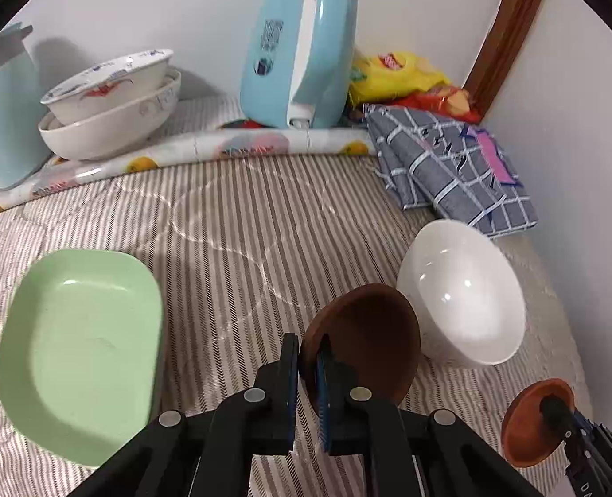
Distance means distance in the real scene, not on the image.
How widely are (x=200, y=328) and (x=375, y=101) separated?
38.8 cm

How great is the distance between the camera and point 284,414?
0.216 feet

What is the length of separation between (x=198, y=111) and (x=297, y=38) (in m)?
0.189

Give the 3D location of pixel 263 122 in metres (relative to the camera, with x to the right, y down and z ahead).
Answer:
(-0.054, -0.163, 0.323)

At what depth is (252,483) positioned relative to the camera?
0.406 ft

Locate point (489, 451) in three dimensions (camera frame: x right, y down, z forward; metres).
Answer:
(0.047, 0.050, 0.042)

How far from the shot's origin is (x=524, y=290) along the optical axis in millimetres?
272

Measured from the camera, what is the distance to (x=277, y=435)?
5.9 cm

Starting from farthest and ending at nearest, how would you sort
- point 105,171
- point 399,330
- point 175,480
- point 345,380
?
point 105,171 > point 399,330 > point 345,380 > point 175,480

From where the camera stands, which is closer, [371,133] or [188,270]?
[188,270]

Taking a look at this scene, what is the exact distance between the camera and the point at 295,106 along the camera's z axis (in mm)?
292

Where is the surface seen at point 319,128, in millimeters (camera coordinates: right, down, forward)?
(17, -148, 313)

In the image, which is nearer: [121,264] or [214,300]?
[121,264]

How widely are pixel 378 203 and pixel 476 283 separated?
5.34 inches

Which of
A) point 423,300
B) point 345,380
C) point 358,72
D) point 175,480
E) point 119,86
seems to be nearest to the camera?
point 175,480

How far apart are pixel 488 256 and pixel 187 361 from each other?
0.863 ft

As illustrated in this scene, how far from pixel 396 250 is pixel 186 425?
0.780 ft

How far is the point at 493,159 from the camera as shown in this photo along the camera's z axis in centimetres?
33.1

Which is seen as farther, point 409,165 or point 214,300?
point 409,165

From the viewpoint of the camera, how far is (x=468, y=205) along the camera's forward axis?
0.237 metres

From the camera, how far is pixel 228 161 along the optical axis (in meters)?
0.287

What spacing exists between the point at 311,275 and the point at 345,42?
280 millimetres

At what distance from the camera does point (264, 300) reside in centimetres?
20.2
